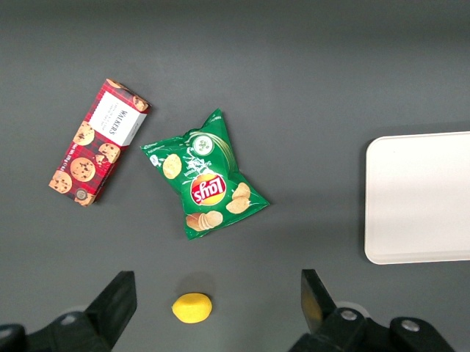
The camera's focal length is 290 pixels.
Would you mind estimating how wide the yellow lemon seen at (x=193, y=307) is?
Around 79 mm.
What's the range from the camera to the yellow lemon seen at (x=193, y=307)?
Around 557 mm.
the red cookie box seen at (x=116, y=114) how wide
Around 82 mm.
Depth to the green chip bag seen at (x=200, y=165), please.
Around 497 mm.
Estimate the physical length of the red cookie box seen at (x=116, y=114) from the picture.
Around 223 mm.
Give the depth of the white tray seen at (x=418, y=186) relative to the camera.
Around 549 mm.
